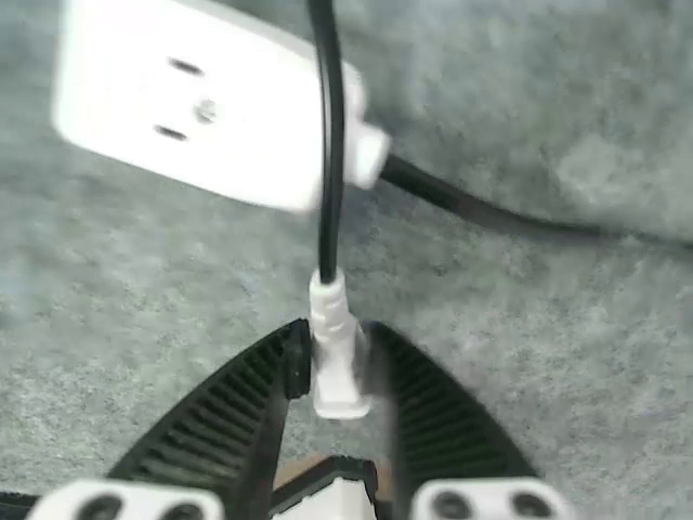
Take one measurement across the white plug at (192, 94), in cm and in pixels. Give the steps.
Real size ≈ 4.4 cm
Edge pixels: (58, 68), (320, 119)
Size in the image = √((320 − 58)² + (119 − 68)²) = 267 px
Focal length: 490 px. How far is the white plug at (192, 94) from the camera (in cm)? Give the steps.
Depth = focal length × real size ÷ size in the image = 490 × 4.4 ÷ 267 = 8.1 cm
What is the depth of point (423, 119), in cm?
10.5
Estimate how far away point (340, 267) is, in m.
0.123
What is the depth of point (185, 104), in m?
0.083
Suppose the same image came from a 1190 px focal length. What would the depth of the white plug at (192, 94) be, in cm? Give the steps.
Depth = focal length × real size ÷ size in the image = 1190 × 4.4 ÷ 267 = 19.6 cm
